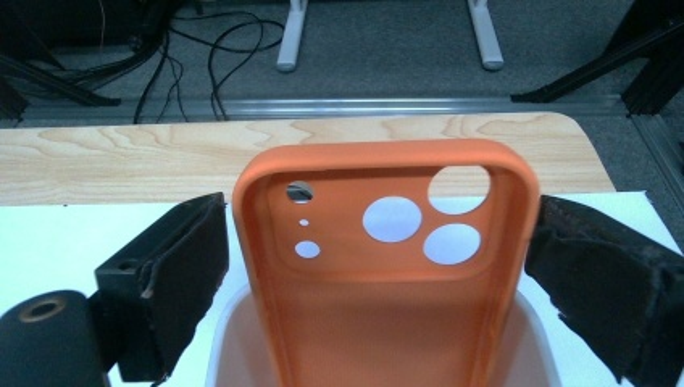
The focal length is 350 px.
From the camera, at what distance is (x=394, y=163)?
2.97 inches

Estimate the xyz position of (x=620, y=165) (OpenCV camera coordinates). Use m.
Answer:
(0.822, -0.080, 1.024)

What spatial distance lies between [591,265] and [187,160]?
291 mm

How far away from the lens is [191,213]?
7.8cm

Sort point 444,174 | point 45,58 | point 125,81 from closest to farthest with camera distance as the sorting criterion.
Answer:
point 444,174
point 45,58
point 125,81

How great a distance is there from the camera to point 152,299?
0.201 feet

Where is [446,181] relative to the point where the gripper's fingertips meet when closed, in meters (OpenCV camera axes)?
(0.068, -0.015, 0.143)

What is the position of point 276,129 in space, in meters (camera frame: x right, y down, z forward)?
(-0.057, -0.055, 0.310)

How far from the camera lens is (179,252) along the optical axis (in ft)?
0.227

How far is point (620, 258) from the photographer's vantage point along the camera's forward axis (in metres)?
0.064

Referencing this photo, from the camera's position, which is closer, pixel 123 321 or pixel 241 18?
pixel 123 321

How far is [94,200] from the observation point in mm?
277

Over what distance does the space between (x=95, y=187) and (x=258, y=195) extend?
0.270m

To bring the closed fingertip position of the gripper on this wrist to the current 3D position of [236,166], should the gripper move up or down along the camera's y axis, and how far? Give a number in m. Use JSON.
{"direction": "up", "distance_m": 0.028}

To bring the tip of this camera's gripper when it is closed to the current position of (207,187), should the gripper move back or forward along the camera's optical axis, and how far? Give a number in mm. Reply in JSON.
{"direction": "forward", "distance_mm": 166}

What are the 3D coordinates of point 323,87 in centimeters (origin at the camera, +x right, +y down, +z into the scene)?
(-6.4, -37.7, 126.4)

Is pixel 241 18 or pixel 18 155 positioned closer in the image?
pixel 18 155

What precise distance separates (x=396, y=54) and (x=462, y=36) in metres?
0.286

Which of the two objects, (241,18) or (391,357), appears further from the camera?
(241,18)

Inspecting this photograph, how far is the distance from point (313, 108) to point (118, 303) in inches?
46.95

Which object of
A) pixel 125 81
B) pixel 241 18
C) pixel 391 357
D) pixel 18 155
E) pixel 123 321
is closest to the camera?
pixel 123 321

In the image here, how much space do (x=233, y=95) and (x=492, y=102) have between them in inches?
35.73

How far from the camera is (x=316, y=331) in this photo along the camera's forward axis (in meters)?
0.107

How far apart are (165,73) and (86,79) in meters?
0.270

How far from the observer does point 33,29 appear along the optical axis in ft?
3.656

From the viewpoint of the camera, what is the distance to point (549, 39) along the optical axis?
1351 millimetres

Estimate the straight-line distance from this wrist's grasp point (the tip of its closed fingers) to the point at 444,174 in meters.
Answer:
0.163
